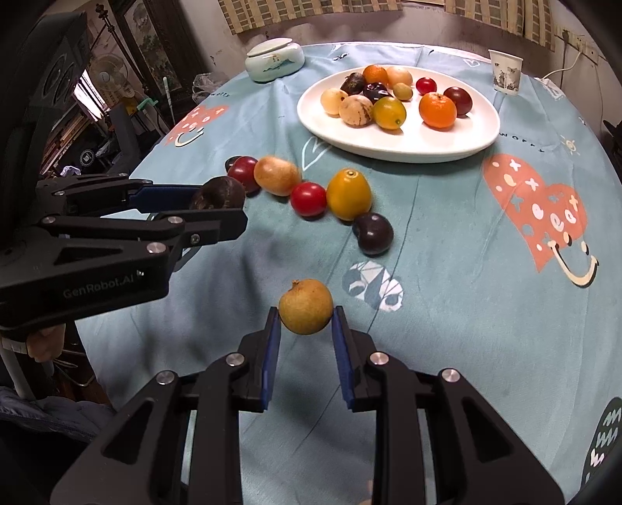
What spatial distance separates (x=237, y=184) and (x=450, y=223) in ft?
0.533

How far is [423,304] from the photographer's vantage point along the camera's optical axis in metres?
0.149

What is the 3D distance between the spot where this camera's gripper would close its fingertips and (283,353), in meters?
0.045

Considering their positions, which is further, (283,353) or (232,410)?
(283,353)

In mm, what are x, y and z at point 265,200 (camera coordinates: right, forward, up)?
(-42, 232, 53)

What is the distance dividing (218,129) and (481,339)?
44.1cm

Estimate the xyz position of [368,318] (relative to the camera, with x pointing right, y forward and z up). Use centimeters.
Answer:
(4.1, 15.5, -4.4)

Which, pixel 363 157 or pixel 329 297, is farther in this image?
pixel 363 157

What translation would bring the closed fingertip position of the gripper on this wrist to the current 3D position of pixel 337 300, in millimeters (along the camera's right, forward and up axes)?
(20, 38, 4)

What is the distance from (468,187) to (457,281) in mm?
94

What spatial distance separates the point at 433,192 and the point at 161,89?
1.930m

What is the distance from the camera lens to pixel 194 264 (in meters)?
0.213

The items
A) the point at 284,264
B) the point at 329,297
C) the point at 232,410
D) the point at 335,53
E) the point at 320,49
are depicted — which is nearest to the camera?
the point at 232,410

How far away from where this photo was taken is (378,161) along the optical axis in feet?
0.698

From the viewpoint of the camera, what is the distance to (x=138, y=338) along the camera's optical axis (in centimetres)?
18.7

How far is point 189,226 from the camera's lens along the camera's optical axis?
0.102 metres

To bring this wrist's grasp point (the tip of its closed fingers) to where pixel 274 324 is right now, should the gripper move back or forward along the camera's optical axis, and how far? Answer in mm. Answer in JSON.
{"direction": "back", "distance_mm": 28}

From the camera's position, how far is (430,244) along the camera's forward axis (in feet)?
0.549

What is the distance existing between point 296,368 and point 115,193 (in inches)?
6.48

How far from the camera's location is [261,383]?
68 mm

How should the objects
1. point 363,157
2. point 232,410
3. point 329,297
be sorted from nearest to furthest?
point 232,410, point 329,297, point 363,157

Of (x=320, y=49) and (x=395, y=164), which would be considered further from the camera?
(x=320, y=49)

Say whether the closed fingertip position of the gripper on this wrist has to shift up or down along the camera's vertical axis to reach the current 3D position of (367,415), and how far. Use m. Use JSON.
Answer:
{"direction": "down", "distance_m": 0.066}

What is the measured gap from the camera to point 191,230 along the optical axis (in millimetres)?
100

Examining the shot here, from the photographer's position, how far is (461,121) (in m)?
0.218

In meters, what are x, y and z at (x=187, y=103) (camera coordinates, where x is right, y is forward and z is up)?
(-0.823, 1.236, 1.026)

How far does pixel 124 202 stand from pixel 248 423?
0.170m
